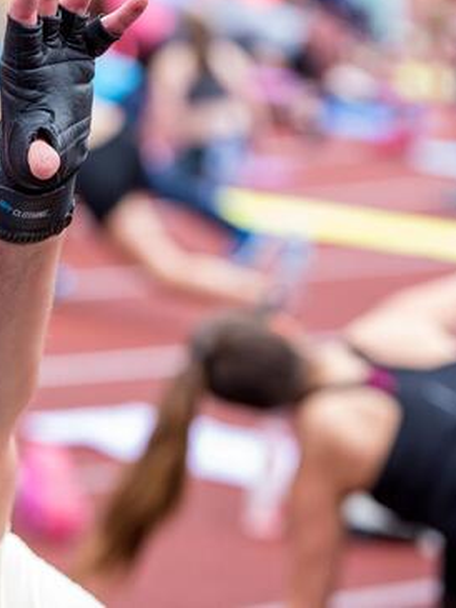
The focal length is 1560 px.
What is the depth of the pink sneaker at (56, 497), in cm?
538.3
